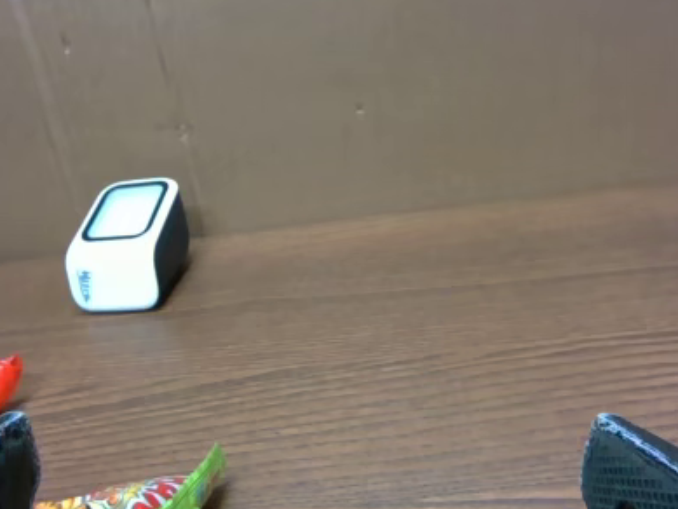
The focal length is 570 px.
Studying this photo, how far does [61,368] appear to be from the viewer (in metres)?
0.449

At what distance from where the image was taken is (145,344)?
0.465 metres

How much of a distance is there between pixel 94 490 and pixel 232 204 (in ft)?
1.192

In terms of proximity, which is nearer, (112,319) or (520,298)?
(520,298)

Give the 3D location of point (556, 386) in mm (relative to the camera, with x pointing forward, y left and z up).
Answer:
(363, -135, -82)

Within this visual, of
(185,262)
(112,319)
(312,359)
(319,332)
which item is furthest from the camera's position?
(185,262)

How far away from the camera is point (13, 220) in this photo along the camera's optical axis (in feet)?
2.133

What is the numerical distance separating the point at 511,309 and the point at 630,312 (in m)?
0.081

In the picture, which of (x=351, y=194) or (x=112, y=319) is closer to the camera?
(x=112, y=319)

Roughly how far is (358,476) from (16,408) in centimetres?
26.7

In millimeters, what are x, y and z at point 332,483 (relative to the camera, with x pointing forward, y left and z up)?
(318, 4, -127)

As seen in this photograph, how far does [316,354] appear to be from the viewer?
42.4 centimetres

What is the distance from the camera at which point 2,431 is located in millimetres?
84

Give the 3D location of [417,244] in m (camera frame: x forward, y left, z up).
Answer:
(0.557, -0.075, 0.010)

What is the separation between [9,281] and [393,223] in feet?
1.408

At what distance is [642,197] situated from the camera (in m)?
0.581

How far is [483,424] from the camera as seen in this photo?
0.343 meters

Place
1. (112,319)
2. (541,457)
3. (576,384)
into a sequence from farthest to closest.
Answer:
(112,319) > (576,384) > (541,457)

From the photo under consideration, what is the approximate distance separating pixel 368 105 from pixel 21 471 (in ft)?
1.764

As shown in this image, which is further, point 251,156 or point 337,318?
point 251,156

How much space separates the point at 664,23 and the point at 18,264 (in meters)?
0.739

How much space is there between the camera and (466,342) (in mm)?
414

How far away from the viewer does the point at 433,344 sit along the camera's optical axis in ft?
1.367
